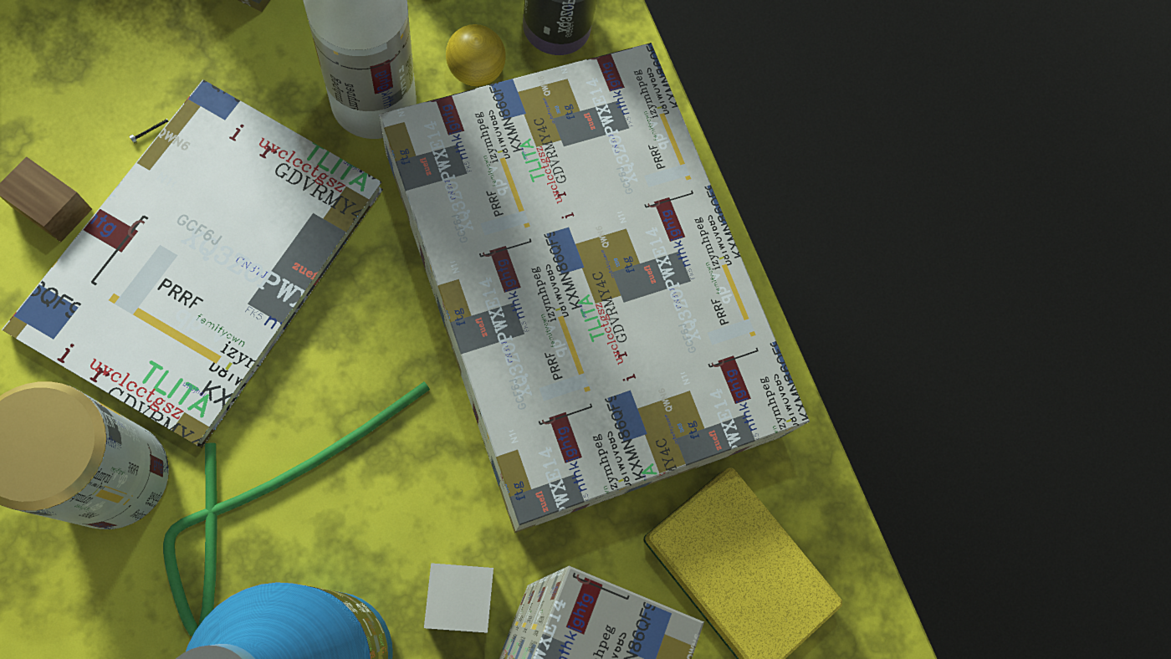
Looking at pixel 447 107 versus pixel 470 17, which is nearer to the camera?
pixel 447 107

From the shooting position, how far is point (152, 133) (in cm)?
68.0

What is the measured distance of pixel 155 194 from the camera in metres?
0.654

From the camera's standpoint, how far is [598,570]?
0.634 metres

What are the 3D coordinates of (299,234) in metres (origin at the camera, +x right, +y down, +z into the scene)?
(-0.190, -0.063, 0.658)

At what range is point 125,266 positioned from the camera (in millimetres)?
639

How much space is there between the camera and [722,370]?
620 mm

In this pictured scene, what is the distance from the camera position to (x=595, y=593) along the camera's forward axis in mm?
375

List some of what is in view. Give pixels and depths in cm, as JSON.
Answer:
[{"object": "sponge", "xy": [743, 570], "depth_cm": 61.9}, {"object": "can", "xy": [76, 458], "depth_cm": 49.9}]

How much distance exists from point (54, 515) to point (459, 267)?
26.1 centimetres

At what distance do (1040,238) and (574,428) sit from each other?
3.988 ft

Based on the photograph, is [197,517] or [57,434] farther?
[197,517]

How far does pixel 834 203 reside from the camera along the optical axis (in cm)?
153.1

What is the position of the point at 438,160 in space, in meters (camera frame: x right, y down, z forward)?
(-0.094, -0.109, 0.636)

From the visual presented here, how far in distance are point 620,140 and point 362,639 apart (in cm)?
35.9

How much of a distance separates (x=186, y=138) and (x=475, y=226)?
21.3 cm

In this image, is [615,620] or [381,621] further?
[381,621]

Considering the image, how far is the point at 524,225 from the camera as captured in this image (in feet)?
2.070
